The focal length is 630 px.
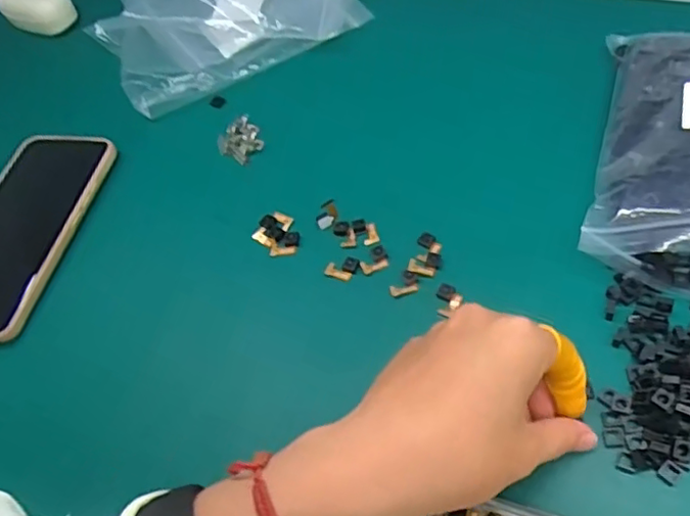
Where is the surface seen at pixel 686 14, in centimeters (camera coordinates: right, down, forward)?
(27.8, -19.8, 50.2)

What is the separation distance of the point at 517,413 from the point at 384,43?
14.82 inches

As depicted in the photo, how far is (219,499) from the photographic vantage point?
0.780 feet

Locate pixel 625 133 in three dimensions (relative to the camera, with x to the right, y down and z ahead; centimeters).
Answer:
(16.8, -7.5, 36.9)

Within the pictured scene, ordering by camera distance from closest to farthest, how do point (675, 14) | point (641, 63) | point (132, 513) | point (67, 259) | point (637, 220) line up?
point (132, 513), point (637, 220), point (641, 63), point (67, 259), point (675, 14)

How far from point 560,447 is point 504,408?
0.056m

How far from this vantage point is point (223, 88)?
504mm

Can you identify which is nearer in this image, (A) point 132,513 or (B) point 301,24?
(A) point 132,513

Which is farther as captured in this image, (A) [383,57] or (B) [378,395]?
(A) [383,57]

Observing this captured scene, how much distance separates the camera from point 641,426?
289 mm

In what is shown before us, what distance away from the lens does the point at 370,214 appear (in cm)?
41.2

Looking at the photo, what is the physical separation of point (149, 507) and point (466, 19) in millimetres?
456

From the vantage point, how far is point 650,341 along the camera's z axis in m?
0.310

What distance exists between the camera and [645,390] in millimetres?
293

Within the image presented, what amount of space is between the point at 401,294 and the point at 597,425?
129mm

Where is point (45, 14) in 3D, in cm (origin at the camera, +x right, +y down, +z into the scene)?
(-25.5, -20.8, 59.5)

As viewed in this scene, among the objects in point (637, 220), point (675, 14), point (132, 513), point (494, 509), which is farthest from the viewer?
point (675, 14)

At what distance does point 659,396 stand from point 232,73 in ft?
1.265

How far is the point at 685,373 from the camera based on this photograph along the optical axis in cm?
29.2

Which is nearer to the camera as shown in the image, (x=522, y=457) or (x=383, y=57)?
(x=522, y=457)

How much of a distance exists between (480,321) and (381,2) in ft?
1.212

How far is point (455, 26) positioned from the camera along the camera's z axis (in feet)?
1.777

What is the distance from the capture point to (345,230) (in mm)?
403
